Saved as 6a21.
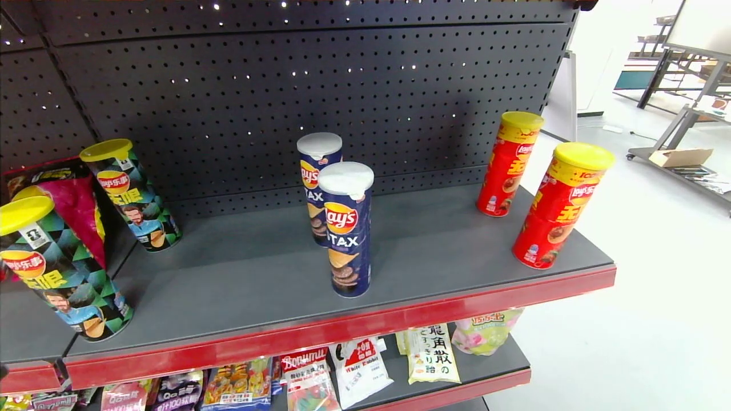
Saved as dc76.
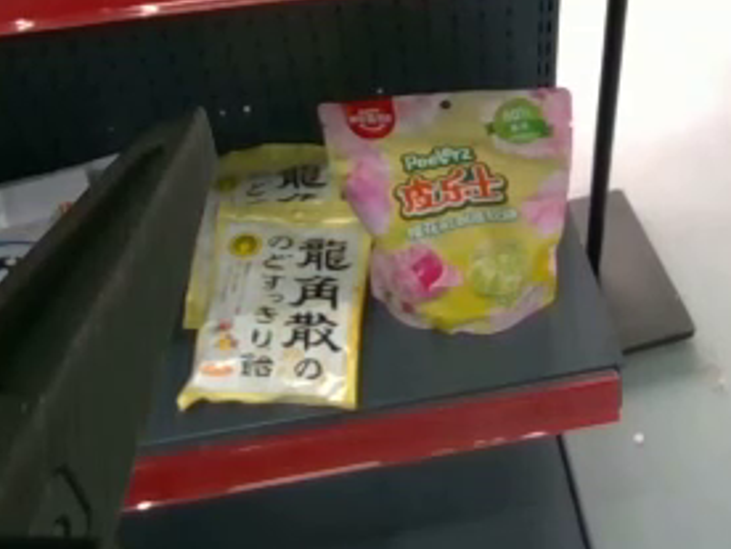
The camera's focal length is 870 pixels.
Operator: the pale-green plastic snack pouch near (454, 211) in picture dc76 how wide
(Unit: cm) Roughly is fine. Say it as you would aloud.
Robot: Fifteen centimetres.
